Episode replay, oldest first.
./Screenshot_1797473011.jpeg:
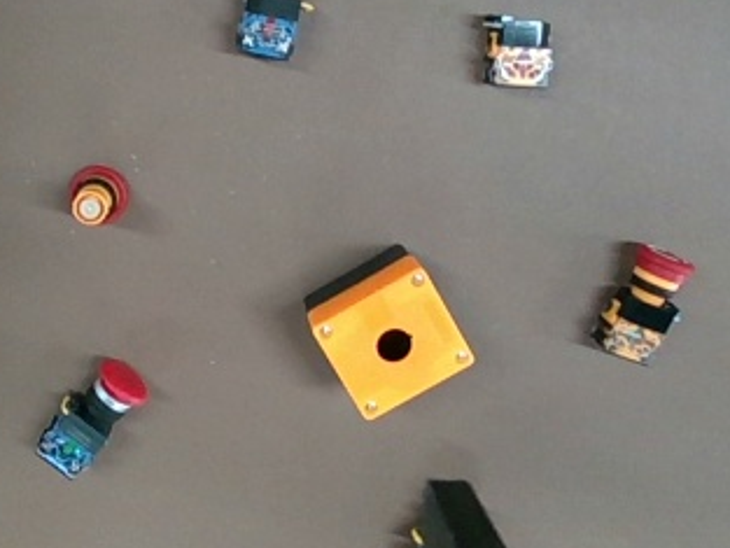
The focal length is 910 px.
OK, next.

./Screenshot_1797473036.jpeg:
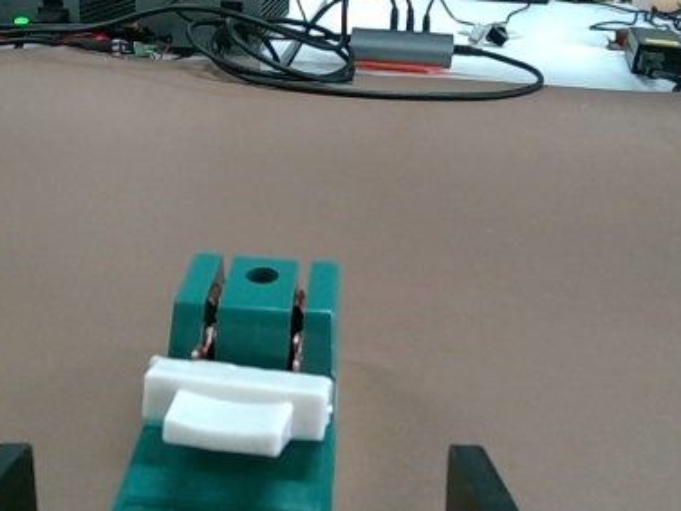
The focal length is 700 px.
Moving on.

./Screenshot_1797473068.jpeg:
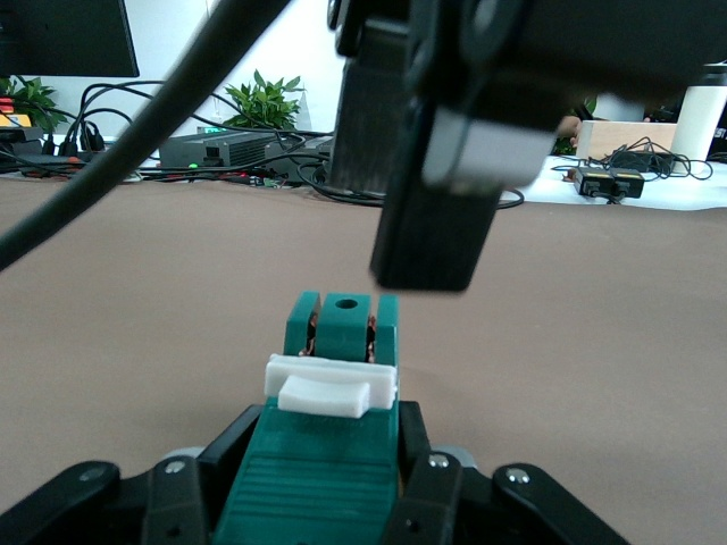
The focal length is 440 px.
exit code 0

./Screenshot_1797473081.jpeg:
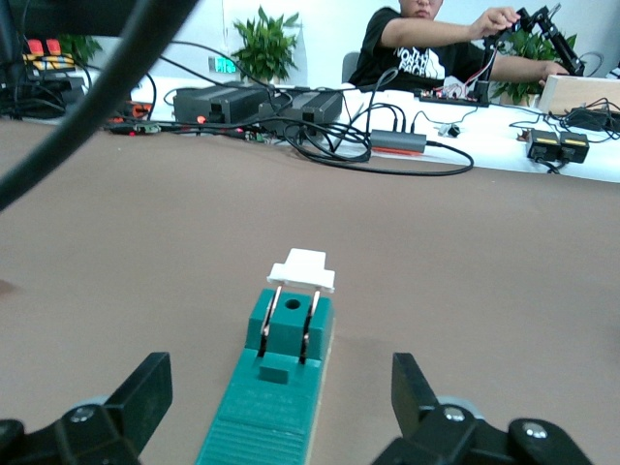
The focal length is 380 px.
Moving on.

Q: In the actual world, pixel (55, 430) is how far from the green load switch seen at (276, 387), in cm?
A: Roughly 9.7 cm.
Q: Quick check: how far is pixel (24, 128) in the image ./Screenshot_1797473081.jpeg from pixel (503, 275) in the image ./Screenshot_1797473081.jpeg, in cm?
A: Roughly 80.5 cm.
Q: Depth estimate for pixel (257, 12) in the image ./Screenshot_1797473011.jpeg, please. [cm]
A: Roughly 53.3 cm.
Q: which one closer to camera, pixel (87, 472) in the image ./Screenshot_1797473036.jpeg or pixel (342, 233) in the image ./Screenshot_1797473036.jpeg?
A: Pixel (87, 472) in the image ./Screenshot_1797473036.jpeg.
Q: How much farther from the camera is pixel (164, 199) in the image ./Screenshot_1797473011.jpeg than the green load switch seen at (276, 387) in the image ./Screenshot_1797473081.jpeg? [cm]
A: 40.3 cm.
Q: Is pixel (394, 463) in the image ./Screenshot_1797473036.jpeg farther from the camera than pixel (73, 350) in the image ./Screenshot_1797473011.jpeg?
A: Nope.
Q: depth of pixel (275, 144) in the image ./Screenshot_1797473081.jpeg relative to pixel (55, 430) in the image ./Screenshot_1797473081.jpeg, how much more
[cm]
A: Roughly 53.5 cm.
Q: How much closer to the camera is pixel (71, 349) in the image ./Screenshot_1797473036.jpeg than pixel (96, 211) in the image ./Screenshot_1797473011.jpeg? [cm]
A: 30.4 cm.
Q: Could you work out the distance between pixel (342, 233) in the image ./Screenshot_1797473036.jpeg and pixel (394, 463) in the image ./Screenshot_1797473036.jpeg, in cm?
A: Roughly 14.4 cm.
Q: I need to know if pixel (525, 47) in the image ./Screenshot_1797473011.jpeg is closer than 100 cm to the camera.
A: Yep.
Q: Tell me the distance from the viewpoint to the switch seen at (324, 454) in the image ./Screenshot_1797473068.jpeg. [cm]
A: Roughly 12.3 cm.
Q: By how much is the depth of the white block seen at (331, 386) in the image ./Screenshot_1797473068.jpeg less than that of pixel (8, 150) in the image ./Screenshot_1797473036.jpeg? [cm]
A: 26.7 cm.
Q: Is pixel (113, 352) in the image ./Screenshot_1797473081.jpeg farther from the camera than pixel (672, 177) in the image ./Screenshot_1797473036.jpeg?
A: Nope.
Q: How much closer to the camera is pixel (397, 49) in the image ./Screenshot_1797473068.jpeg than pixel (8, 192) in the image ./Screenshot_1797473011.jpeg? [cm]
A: 42.6 cm.
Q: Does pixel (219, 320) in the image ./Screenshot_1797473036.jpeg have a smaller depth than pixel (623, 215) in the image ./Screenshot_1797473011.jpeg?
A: Yep.
